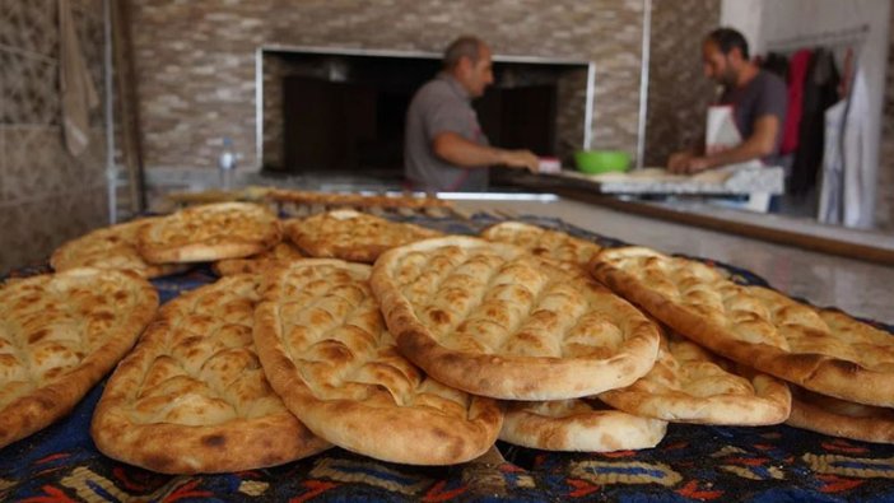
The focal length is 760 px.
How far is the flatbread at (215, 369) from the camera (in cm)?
107.8
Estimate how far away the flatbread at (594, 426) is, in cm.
109.9
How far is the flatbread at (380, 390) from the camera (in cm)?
108.7
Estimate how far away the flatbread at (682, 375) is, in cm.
112.5
